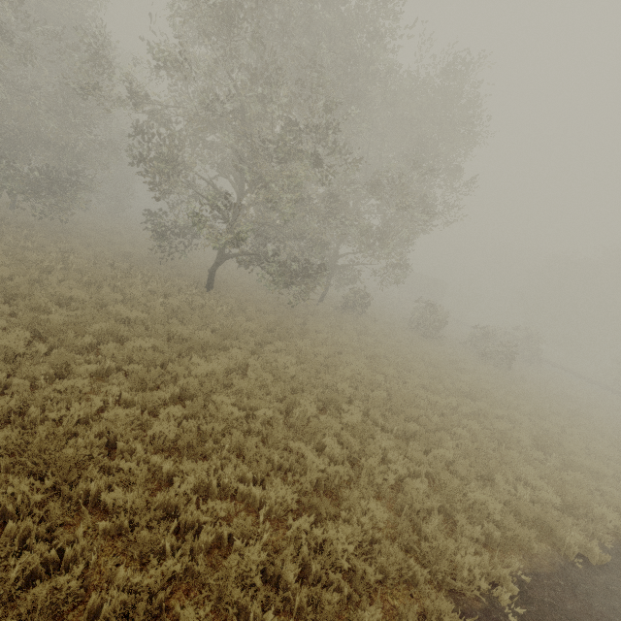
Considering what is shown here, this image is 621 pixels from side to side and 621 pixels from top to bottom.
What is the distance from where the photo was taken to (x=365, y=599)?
4.31 metres

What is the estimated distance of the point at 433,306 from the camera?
2570 cm

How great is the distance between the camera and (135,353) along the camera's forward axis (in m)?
8.35

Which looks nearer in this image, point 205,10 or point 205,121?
point 205,10

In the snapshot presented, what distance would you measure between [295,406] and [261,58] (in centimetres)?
1242

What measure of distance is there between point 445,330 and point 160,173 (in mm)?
29722

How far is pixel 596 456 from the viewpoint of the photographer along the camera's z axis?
40.6 ft

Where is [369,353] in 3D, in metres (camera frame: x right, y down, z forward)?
(2.99, 2.20, 15.84)

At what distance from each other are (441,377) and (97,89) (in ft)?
63.6

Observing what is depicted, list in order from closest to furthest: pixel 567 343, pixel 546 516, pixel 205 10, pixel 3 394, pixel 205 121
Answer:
1. pixel 3 394
2. pixel 546 516
3. pixel 205 10
4. pixel 205 121
5. pixel 567 343

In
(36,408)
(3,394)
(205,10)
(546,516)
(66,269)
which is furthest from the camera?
(66,269)

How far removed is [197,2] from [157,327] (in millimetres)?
11327

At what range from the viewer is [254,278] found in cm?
2595

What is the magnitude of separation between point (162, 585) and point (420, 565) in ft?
13.7

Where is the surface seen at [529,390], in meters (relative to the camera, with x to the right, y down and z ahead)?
(12.86, 4.71, 18.25)

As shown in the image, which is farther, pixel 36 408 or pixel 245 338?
pixel 245 338

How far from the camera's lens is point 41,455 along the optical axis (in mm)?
4766

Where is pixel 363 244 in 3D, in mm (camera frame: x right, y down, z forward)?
(3390, -4261, 19906)

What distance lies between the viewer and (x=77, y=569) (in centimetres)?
370

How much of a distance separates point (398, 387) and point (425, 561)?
24.8ft

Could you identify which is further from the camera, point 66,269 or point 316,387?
point 66,269
